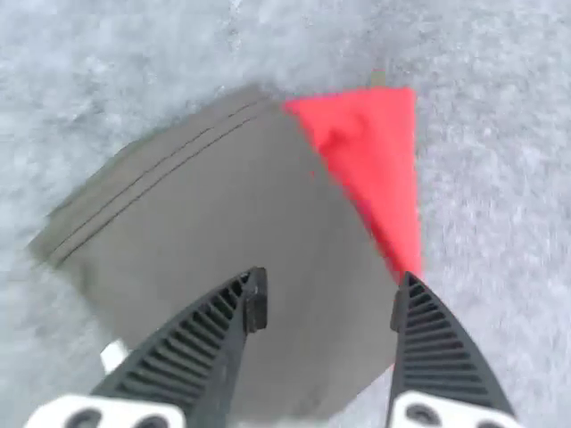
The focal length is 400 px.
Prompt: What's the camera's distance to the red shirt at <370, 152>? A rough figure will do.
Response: 0.24 m

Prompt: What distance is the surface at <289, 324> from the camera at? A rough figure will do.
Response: 0.23 m

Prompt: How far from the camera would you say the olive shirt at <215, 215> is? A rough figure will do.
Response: 0.21 m

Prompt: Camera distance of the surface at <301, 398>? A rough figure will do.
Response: 0.23 m

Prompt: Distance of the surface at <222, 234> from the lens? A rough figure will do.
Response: 0.22 m

